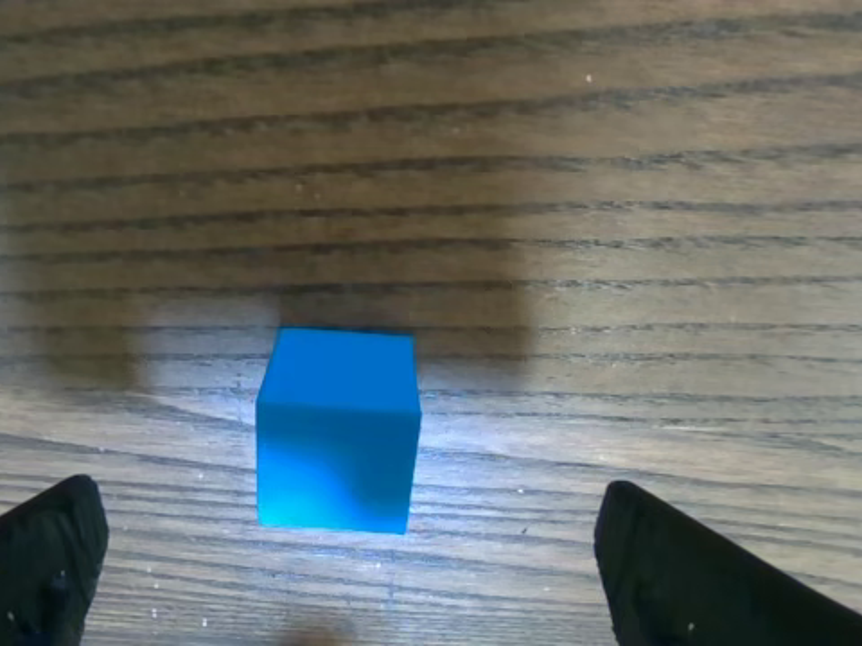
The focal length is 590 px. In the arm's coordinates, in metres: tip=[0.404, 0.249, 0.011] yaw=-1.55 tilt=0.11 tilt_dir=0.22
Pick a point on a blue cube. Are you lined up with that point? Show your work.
Blue cube: at (338, 431)
Going straight down, the gripper lands at: (351, 509)
Error right in the picture: about -0.003 m
Error up in the picture: about 0.016 m
Picture right, in the arm's axes = (cos(yaw), sin(yaw)) = (cos(-1.55), sin(-1.55)) = (0.021, -1.000)
Picture up, in the arm's axes = (-sin(yaw), cos(yaw)) = (1.000, 0.021)
Move = error right * picture right + error up * picture up = -0.003 * (0.021, -1.000) + 0.016 * (1.000, 0.021) = (0.016, 0.003) m
New position = tip + move = (0.404, 0.249) + (0.016, 0.003) = (0.420, 0.252) m
Length of the move = sqrt(0.016^2 + 0.003^2) = 0.016 m
Lined up (within 0.02 m)? 0.016 < 0.02, so yes
